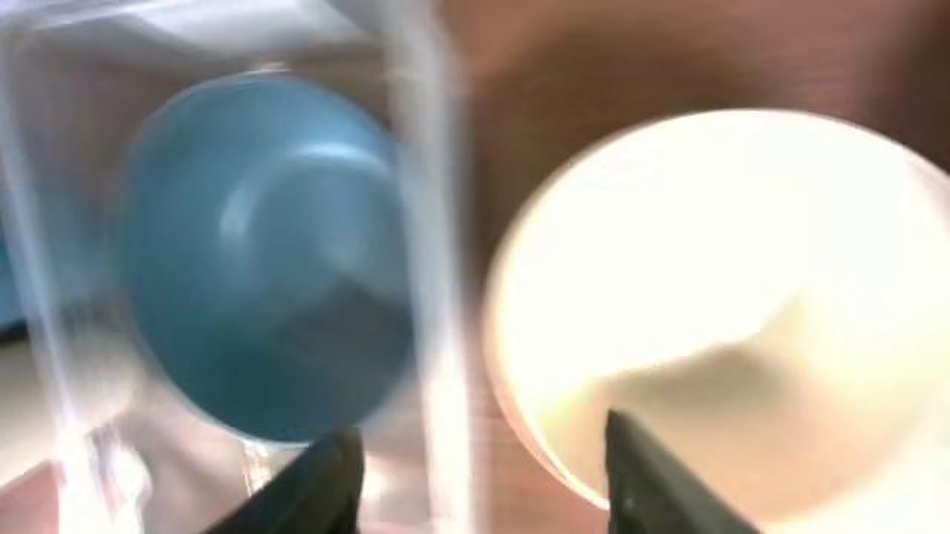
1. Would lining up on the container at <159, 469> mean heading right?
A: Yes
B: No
B
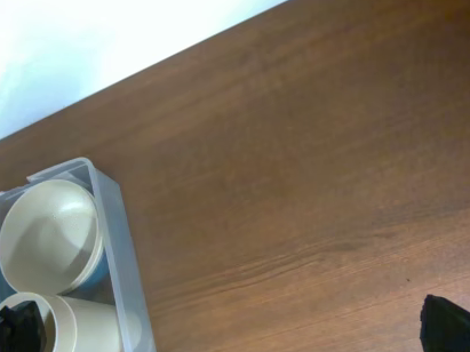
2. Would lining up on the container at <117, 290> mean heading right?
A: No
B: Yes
A
